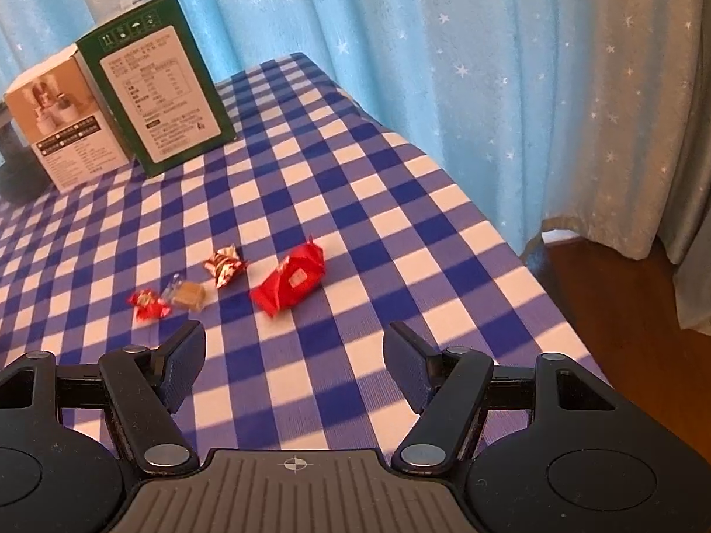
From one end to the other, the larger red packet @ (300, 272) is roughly 0.062 m.
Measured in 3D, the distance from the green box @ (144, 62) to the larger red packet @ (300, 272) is 0.315 m.
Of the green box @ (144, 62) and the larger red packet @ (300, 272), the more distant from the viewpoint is the green box.
